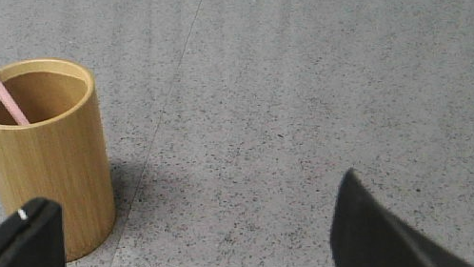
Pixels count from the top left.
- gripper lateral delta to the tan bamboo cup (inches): left by 3.5
